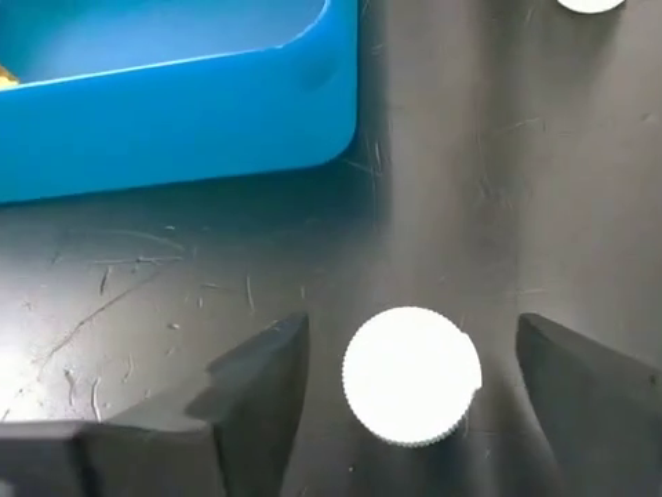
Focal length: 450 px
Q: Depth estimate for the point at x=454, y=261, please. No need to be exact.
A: That's 15 centimetres.
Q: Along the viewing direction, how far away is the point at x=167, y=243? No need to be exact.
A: 19 centimetres.
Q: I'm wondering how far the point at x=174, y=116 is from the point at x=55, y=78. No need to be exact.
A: approx 14 centimetres
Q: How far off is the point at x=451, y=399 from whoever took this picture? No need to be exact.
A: I'd say 8 centimetres.
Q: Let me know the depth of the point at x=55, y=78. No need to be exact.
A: Approximately 25 centimetres.
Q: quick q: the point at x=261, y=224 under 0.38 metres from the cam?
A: Yes
